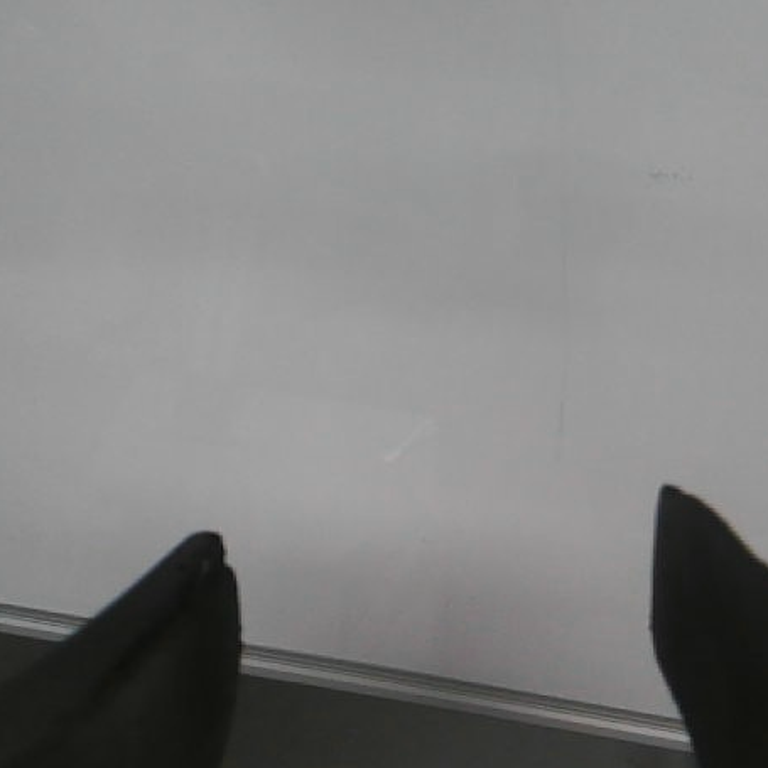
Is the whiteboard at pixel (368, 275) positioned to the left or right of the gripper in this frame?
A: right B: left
B
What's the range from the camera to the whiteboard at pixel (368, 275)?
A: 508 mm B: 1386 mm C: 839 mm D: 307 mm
D
